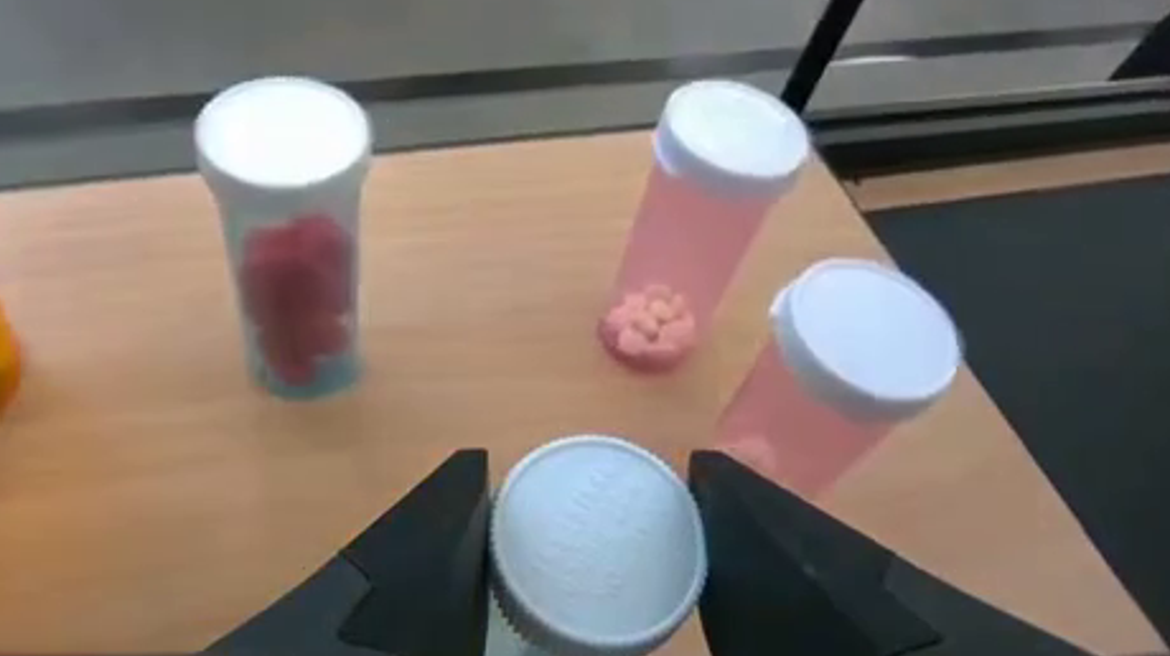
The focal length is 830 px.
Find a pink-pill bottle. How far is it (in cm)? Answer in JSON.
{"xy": [731, 136], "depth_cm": 14.4}
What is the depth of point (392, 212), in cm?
20.5
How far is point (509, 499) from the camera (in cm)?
9.7
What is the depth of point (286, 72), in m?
1.582
